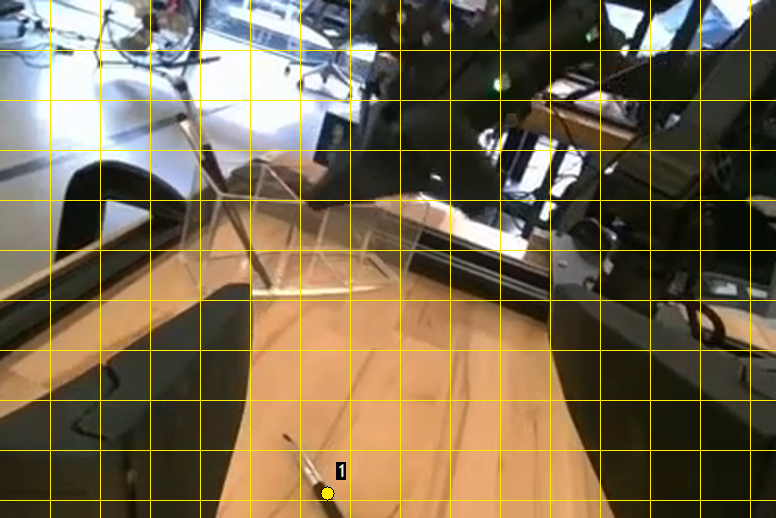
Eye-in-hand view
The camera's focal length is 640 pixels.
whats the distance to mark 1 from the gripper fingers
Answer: That's about 23.7 centimeters.
